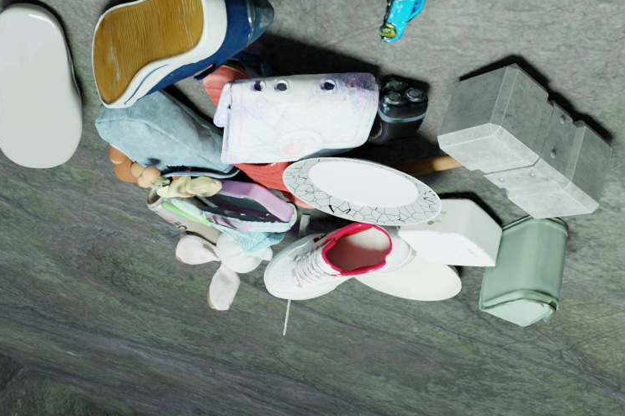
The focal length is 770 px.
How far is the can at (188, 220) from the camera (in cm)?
122.4
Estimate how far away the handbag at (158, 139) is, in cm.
98.8
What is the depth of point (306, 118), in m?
0.789
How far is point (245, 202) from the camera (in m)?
1.050
